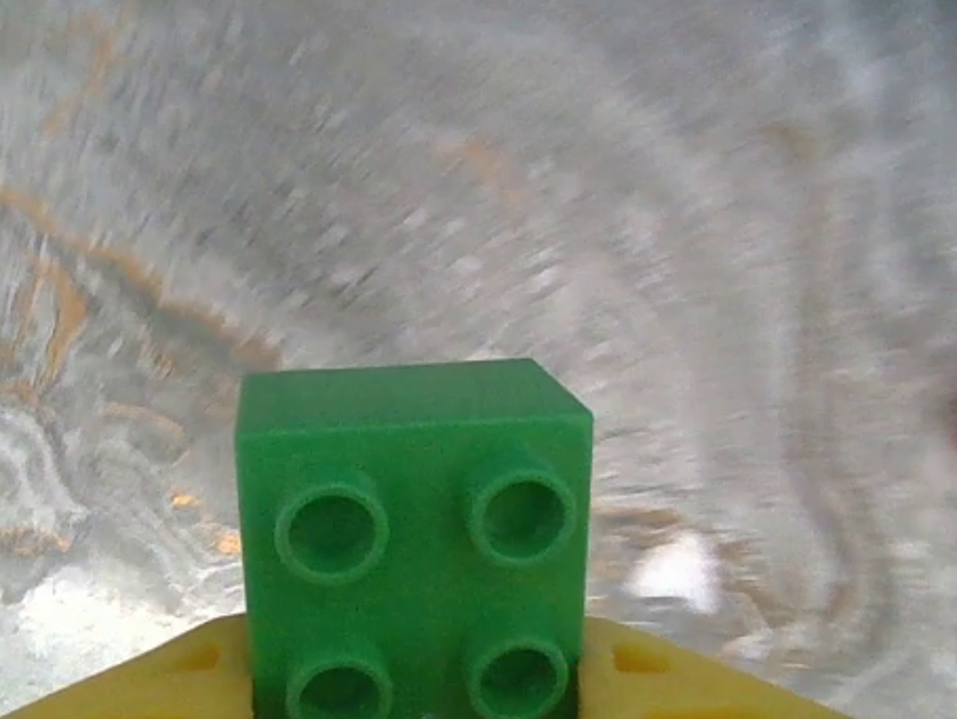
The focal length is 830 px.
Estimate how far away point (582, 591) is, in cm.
7.2
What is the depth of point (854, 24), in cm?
15.6
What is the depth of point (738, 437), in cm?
17.2
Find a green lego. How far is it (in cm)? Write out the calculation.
Pixel: (416, 498)
Endpoints: (249, 613), (582, 613)
Apparent span = 582 − 249 = 333 px
True span ≈ 2.9 cm
Distance from the camera = focal length × true span ÷ apparent span = 830 × 2.9 ÷ 333 = 7.2 cm
